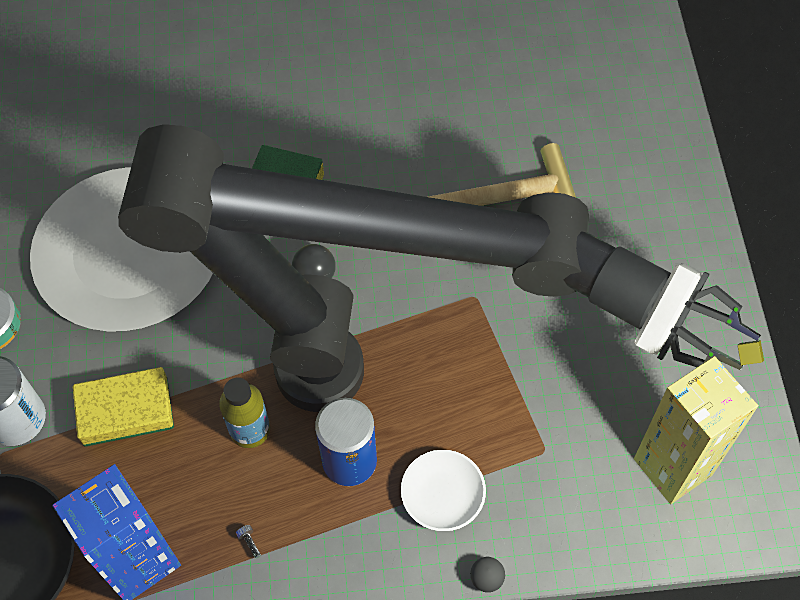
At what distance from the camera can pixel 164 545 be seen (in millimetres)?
1290

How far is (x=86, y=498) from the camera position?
3.949 feet

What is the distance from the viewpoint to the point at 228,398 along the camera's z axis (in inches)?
52.64

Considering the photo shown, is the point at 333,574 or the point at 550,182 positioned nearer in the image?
the point at 333,574

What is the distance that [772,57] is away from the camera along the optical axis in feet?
8.865

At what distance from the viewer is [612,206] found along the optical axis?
1.594m

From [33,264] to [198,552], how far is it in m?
0.452

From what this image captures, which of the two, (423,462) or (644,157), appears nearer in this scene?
(423,462)

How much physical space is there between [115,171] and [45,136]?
132mm

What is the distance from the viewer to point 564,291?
1.384m

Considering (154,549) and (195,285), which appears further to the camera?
(195,285)

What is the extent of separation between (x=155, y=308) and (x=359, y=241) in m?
0.402

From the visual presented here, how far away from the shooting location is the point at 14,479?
1.373 metres

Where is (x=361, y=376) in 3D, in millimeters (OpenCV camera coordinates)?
(-48, 94, 1455)

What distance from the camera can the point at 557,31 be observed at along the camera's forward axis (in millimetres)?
1738

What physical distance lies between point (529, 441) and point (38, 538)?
1.947ft

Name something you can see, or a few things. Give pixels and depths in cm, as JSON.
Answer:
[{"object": "sponge", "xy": [122, 406], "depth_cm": 143.1}, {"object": "bottle", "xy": [244, 413], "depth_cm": 135.7}]

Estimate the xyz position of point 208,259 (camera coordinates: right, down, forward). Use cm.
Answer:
(-19.3, -4.1, 118.7)
